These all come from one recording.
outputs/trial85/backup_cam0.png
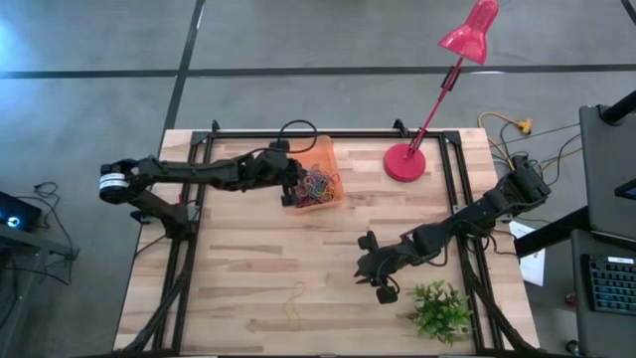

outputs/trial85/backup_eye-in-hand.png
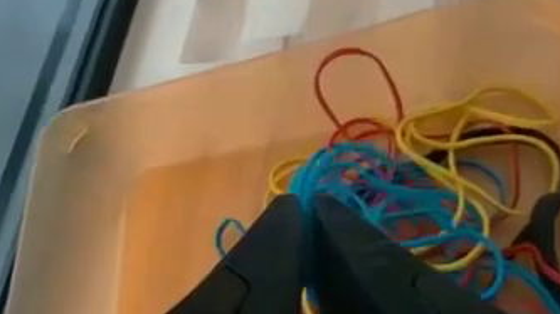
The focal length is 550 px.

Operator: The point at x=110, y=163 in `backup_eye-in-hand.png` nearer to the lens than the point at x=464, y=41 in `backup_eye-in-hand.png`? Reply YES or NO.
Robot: NO
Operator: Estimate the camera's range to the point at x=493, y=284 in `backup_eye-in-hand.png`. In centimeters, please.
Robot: 22 centimetres
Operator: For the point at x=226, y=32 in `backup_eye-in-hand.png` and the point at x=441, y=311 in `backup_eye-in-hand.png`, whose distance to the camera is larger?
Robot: the point at x=226, y=32 in `backup_eye-in-hand.png`
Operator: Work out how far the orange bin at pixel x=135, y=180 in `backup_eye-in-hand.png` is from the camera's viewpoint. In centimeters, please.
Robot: 33 centimetres
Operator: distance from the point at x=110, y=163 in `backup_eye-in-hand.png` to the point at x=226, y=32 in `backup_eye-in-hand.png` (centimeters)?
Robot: 11 centimetres
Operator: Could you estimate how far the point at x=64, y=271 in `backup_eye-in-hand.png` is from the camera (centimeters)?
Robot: 30 centimetres
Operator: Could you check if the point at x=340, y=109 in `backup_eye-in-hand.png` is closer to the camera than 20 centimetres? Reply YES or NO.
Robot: NO
